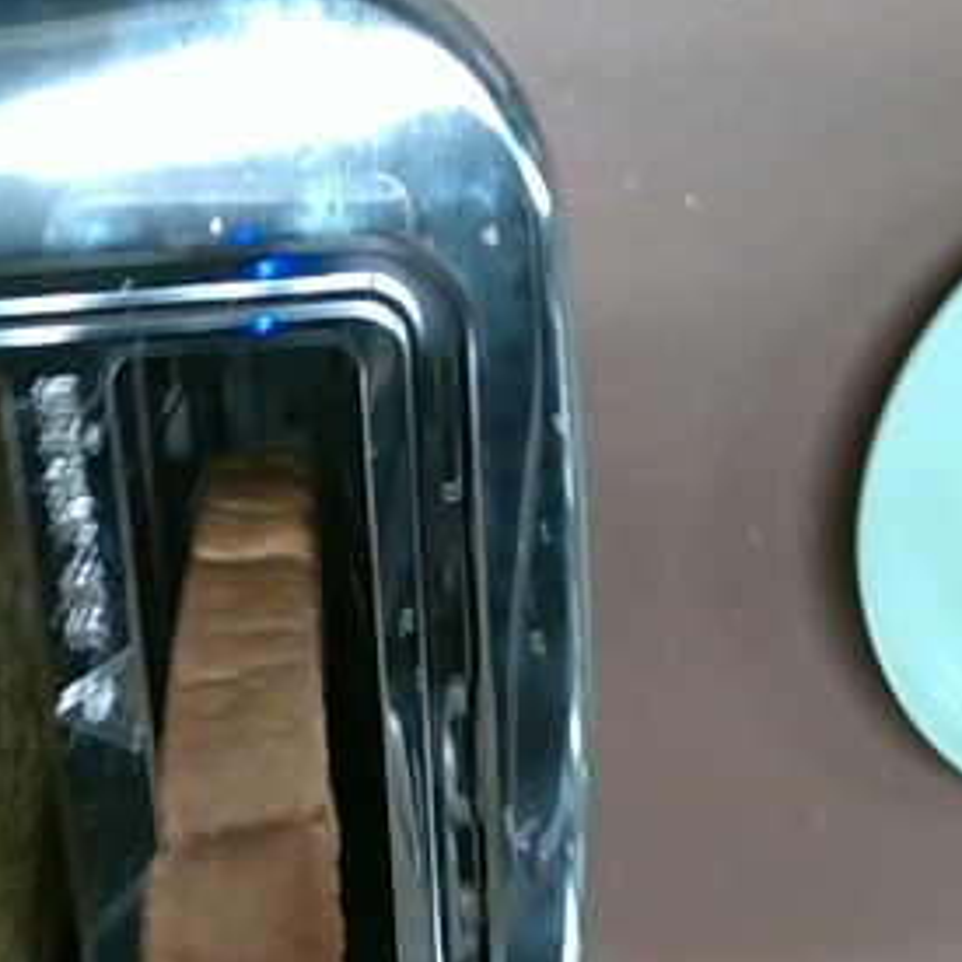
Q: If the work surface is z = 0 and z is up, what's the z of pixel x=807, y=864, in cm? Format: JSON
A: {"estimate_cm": 0.0}
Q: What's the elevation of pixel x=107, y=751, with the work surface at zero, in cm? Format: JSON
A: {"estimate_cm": 18.0}
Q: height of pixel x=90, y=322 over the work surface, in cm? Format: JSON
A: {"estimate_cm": 18.5}
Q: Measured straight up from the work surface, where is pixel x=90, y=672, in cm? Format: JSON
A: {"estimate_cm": 18.1}
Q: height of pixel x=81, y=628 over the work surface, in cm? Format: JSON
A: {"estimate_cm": 18.1}
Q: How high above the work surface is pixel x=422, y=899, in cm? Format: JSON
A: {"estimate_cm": 18.2}
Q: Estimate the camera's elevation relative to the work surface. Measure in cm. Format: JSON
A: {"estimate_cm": 37.6}
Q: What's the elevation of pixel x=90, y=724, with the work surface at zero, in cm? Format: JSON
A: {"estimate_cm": 18.0}
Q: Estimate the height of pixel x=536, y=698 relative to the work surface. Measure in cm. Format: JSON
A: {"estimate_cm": 18.1}
